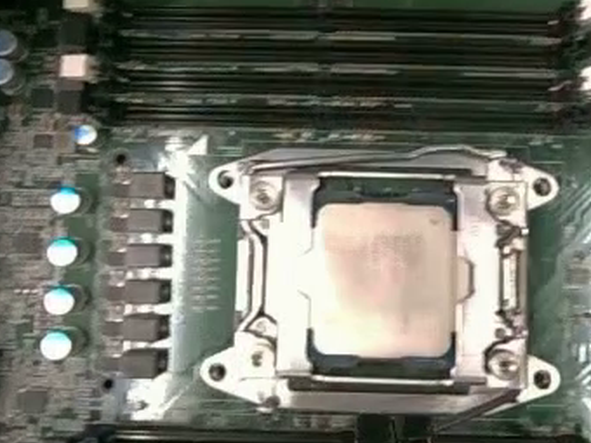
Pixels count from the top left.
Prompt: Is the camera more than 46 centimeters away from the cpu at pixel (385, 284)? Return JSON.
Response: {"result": false}

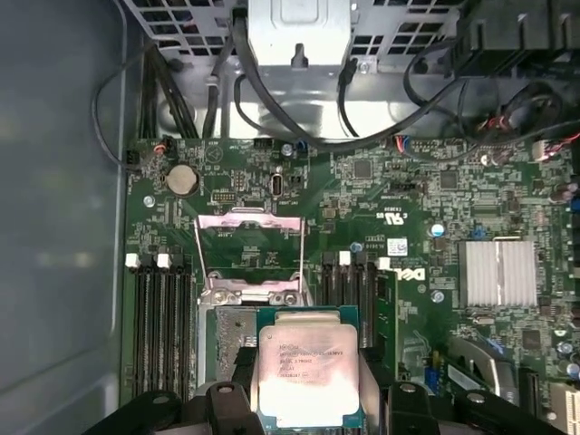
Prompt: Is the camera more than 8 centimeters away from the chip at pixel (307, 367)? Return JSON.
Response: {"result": true}

